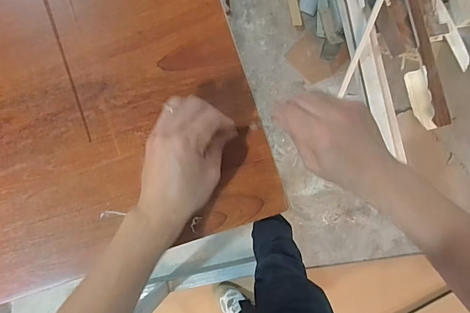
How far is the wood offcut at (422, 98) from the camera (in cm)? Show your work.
Opposite edges: (413, 70), (427, 130)
Actual span ≈ 17.1 cm
Span in pixels = √((427 − 413)² + (130 − 70)²) = 62 px
Focal length ≈ 360 px
Distance = focal length × actual span ÷ span in pixels = 360 × 17.1 ÷ 62 = 99.3 cm
